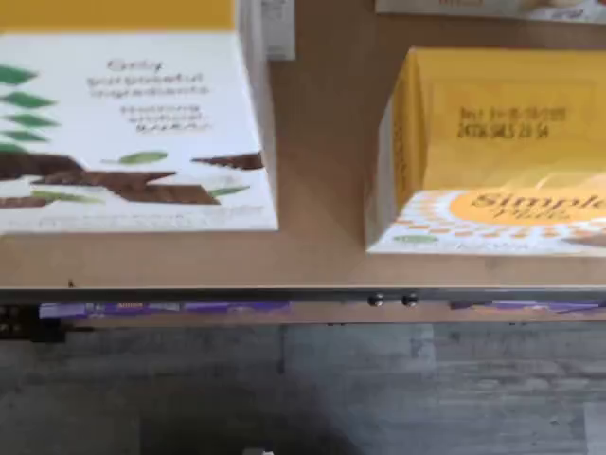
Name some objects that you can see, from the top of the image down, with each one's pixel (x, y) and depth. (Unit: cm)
- yellow and white box: [120, 115]; 13.8 cm
- yellow and white box: [483, 152]; 16.5 cm
- purple package: [507, 305]; 78.2 cm
- purple package: [46, 310]; 72.7 cm

